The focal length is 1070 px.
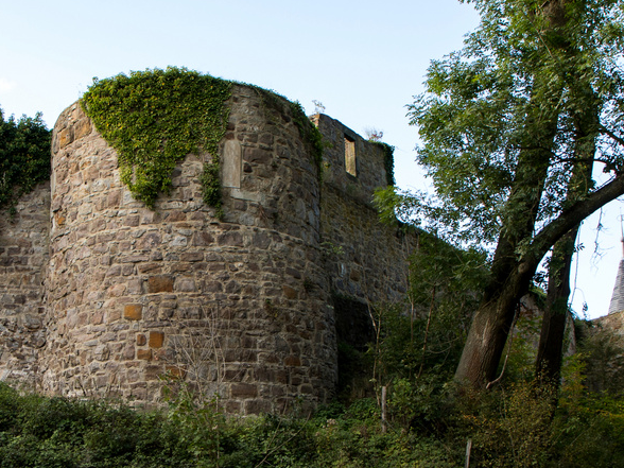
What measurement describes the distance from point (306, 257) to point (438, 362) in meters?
2.83

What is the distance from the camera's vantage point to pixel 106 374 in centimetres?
1406

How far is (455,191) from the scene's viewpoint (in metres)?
14.4

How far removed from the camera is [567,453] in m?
14.0

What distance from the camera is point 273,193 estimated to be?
50.2ft

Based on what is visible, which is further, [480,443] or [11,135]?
[11,135]

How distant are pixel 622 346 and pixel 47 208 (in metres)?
15.5

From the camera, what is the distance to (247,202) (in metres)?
15.0

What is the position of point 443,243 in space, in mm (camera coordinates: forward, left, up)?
(15257, -1784, -158)

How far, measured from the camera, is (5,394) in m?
14.1

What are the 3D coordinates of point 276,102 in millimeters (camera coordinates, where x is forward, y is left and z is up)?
(15805, 545, 1879)

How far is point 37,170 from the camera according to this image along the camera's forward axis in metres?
17.2

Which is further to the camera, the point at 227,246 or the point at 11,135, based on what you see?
the point at 11,135

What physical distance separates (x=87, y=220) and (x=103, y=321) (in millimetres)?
1582

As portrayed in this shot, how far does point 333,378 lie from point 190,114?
431cm

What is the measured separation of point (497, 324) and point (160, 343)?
14.9ft

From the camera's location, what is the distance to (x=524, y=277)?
1447 cm

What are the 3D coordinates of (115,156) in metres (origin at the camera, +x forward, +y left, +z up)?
(15.11, 2.79, 1.09)

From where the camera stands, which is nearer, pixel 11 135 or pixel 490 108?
pixel 490 108

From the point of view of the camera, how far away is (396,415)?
14.5 meters

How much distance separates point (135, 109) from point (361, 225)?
20.2 ft
